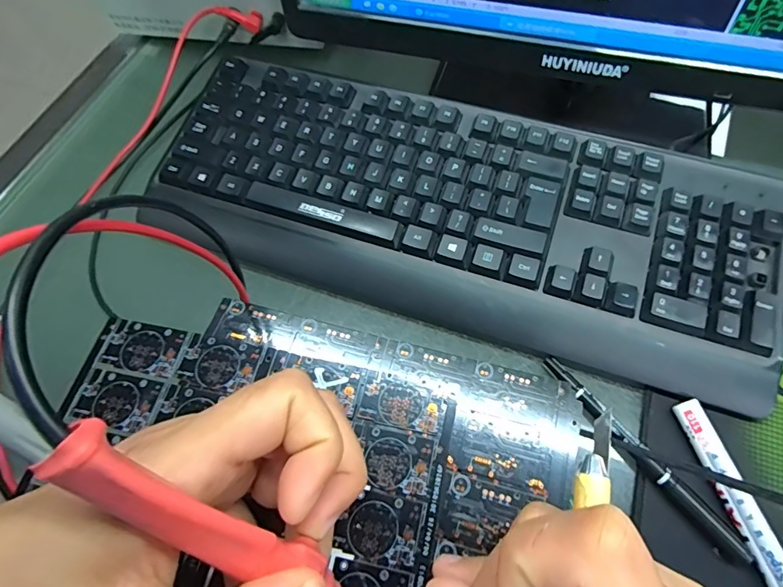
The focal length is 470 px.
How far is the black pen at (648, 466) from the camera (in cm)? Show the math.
Opposite edges: (547, 356), (750, 564)
Real size across the line of sight ≈ 16.7 cm
Apparent size = √((750 − 547)² + (564 − 356)²) = 291 px
Distance = focal length × real size ÷ apparent size = 470 × 16.7 ÷ 291 = 27.0 cm
